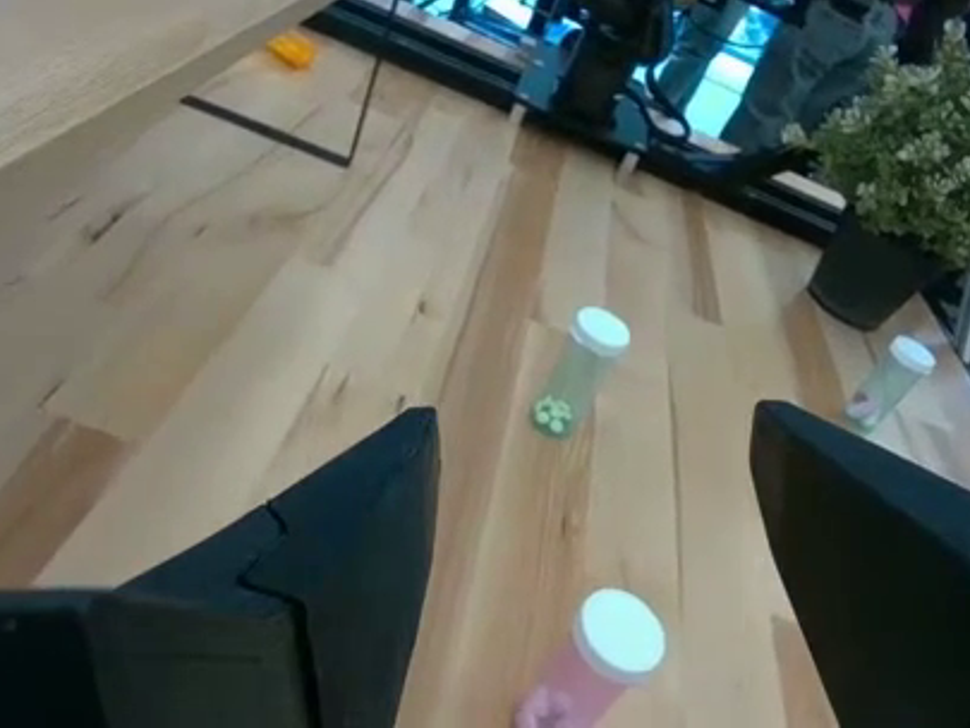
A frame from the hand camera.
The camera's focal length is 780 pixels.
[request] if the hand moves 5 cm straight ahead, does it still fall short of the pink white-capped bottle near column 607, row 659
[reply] yes
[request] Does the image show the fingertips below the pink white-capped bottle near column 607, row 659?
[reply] no
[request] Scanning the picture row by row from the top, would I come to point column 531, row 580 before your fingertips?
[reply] no
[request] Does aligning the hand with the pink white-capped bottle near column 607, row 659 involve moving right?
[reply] yes
